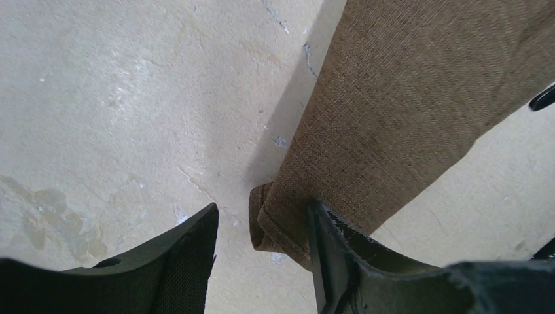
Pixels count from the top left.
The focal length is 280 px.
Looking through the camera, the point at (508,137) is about 0.183 m away.
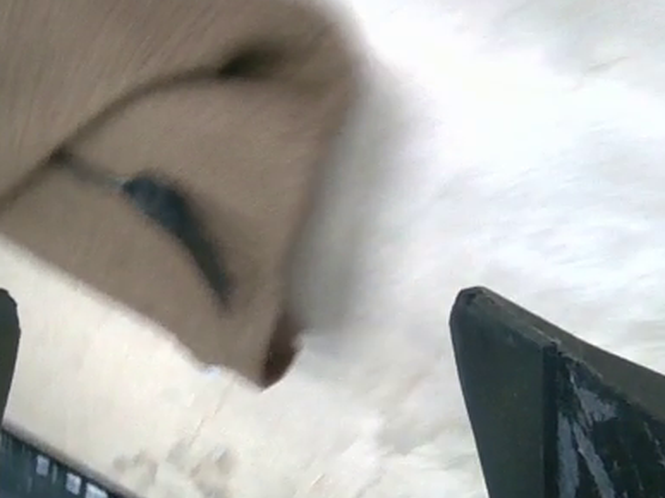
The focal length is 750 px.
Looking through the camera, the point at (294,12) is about 0.227 m away.
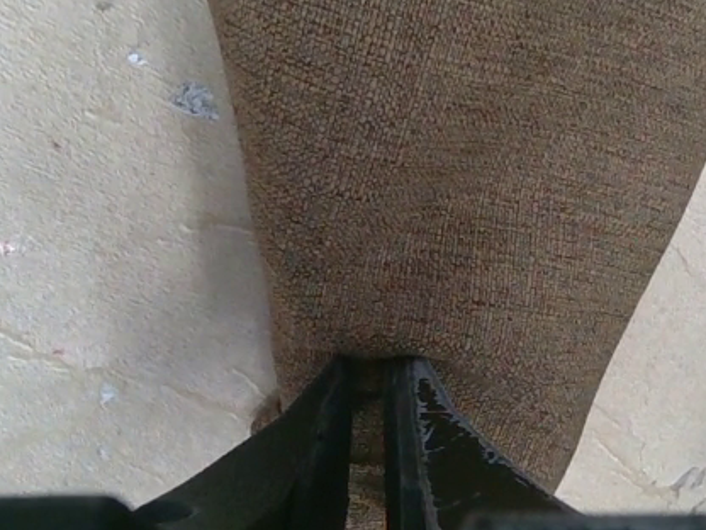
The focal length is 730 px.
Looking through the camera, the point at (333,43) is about 0.111 m away.
